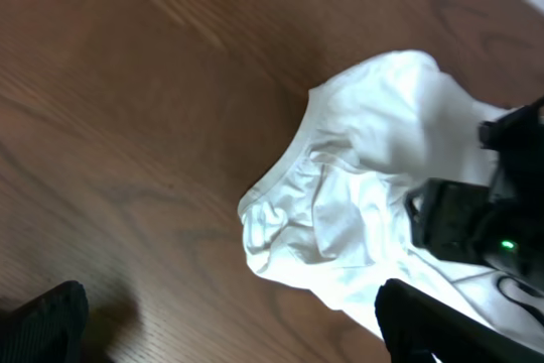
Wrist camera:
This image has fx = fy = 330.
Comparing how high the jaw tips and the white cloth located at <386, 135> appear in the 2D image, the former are lower.
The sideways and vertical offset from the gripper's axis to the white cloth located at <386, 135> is 0.20 m right and 0.06 m down.
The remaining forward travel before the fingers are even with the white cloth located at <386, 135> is 0.34 m.
